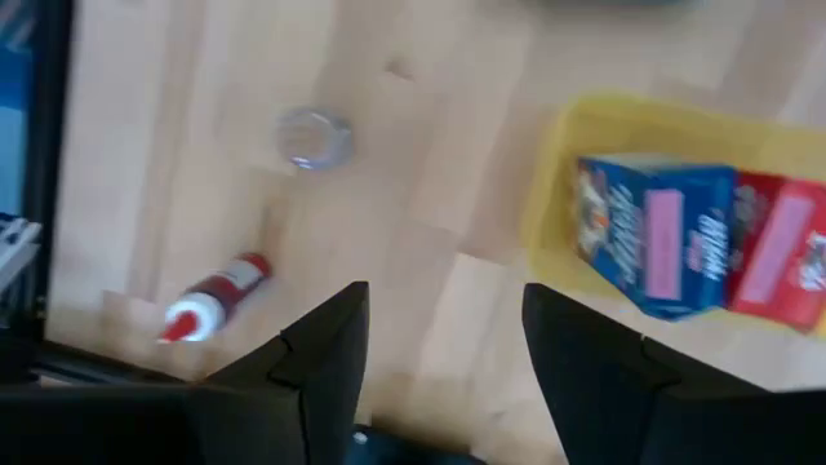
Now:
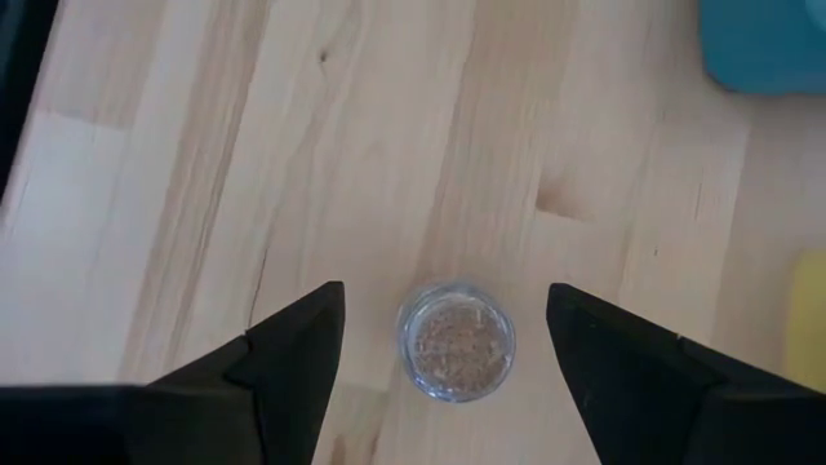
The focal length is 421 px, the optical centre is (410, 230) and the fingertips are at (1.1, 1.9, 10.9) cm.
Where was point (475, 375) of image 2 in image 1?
[310, 150]
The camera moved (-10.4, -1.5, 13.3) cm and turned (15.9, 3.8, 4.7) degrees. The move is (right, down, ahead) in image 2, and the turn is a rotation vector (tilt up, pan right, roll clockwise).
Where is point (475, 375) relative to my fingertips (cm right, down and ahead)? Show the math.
Match in image 1: (310, 150)
Lens distortion: small
With the camera's turn undone = (310, 150) rotated by (-15.9, -3.8, -4.7) degrees = (280, 277)
Parallax in x = 280 − 475 = -195 px
Pixels from centre = 280 − 410 = -130 px
Depth = (focal length × move right − pixels from centre × move ahead) / parallax = (421 × (-10.4) − (-130) × 13.3) / (-195) = (-4378.4 − (-1729)) / (-195) = -2649.4 / (-195) = 13.6 cm
Right of the camera = (x − centre x) × depth / focal length = (475 − 410) × 13.6 / 421 = 2.1 cm
Down from the camera = (y − centre y) × depth / focal length = (375 − 230) × 13.6 / 421 = 4.7 cm
Offset = (right, down, depth) − fingertips = (2.1, 4.7, 13.6) − (1.1, 1.9, 10.9) = (1.0, 2.8, 2.7) cm
If I closed now, would that point be between the fingertips? no
